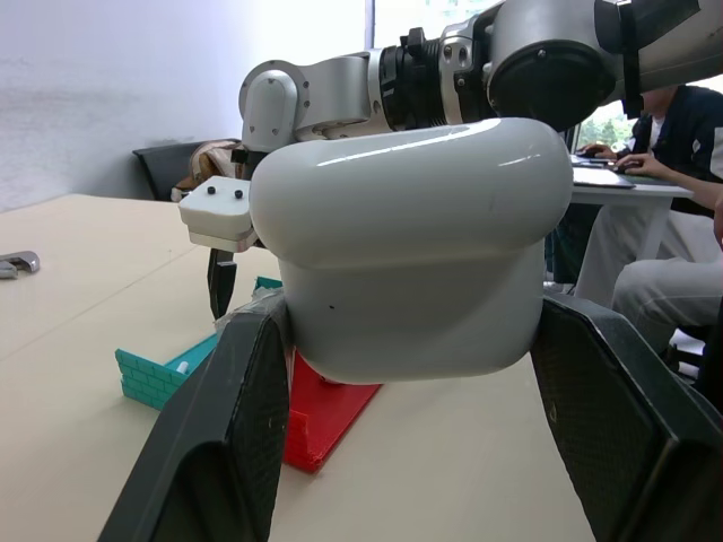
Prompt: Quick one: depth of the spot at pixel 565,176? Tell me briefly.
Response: Looking through the camera, the spot at pixel 565,176 is about 7.3 centimeters away.

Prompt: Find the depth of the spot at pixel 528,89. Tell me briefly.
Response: The depth of the spot at pixel 528,89 is 25.8 centimeters.

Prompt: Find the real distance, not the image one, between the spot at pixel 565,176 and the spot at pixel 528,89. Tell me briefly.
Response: The spot at pixel 565,176 and the spot at pixel 528,89 are 21.6 centimeters apart.

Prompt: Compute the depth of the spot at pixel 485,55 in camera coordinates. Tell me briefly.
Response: The estimated depth of the spot at pixel 485,55 from the camera is 28.4 centimeters.

